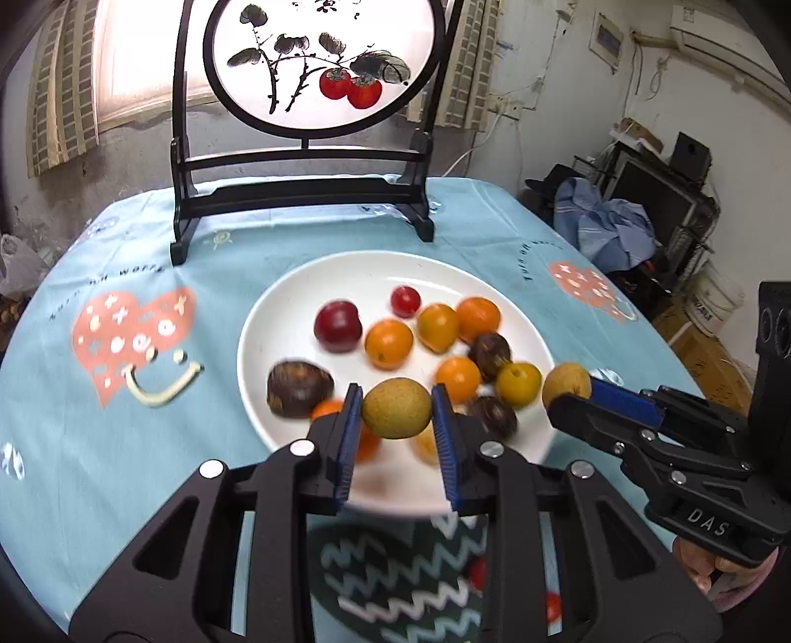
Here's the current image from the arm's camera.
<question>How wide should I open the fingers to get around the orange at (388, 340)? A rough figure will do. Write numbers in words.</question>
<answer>Thirty-five millimetres.</answer>
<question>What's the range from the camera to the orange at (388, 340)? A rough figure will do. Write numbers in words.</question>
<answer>Two hundred twenty-four millimetres.</answer>
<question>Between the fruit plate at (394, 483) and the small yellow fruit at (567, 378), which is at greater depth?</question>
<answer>The fruit plate.</answer>
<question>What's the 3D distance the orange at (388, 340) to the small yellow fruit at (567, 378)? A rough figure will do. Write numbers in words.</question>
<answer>One hundred thirty-two millimetres.</answer>
